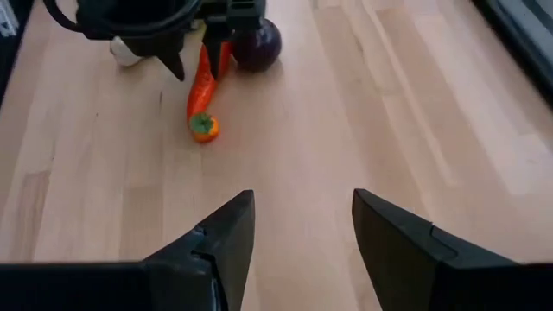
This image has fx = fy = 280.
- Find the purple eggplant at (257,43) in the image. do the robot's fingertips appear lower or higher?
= lower
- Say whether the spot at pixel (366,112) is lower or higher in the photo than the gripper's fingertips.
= higher
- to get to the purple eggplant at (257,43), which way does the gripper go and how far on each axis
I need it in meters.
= 0.032 to the left, 0.065 up, 0.291 forward
